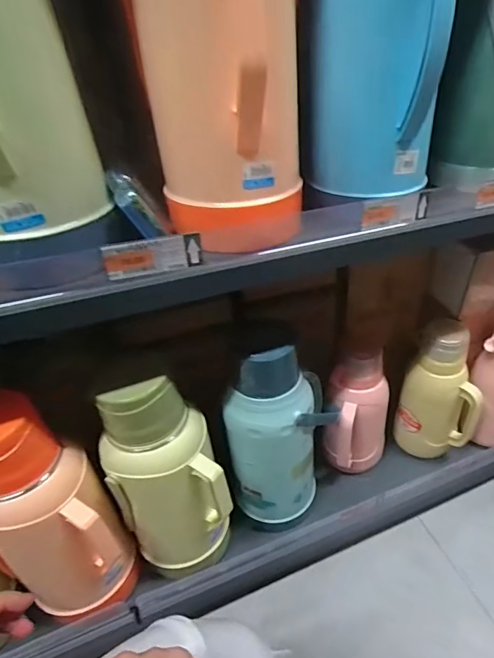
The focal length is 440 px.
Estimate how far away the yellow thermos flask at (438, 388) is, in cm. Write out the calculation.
Opposite edges: (456, 320), (425, 459)
True span: about 27.6 cm
Span in the image = sqrt((456 - 425)^2 + (459 - 320)^2) = 142 px
Distance from the camera = focal length * true span / span in the image = 440 * 27.6 / 142 = 85.5 cm
